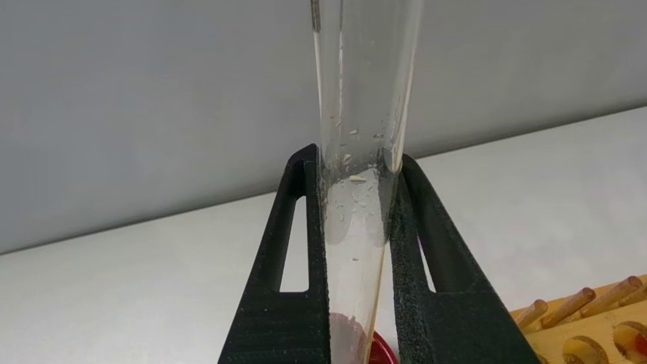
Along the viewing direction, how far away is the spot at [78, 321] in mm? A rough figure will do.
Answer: Looks like 342 millimeters.
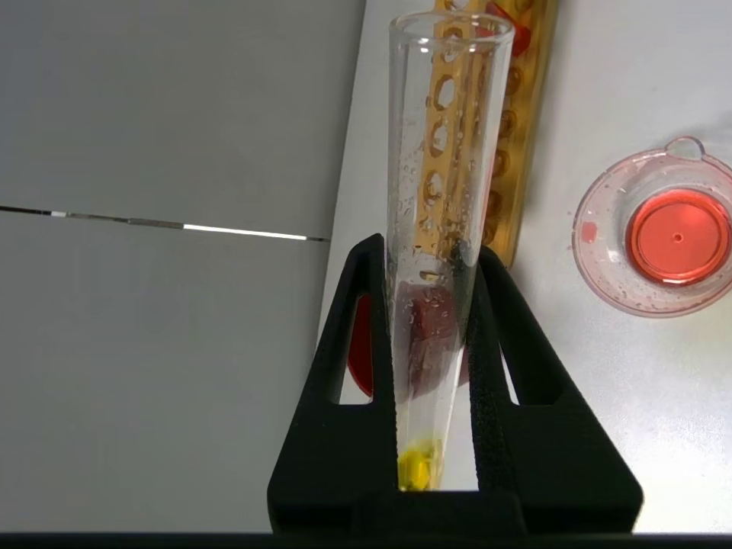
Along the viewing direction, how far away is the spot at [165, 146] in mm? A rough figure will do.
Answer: Looks like 405 millimeters.
